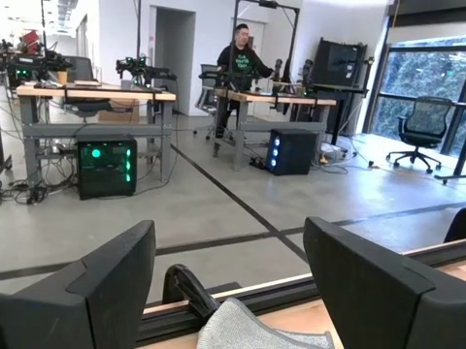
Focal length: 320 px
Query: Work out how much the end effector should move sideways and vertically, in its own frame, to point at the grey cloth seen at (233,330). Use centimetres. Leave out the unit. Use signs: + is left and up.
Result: (-2.1, -17.4)
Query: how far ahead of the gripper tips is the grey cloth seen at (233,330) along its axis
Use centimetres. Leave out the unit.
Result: 12.5
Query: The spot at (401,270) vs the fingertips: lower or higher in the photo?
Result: lower
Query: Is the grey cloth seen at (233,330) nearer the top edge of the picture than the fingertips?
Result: no
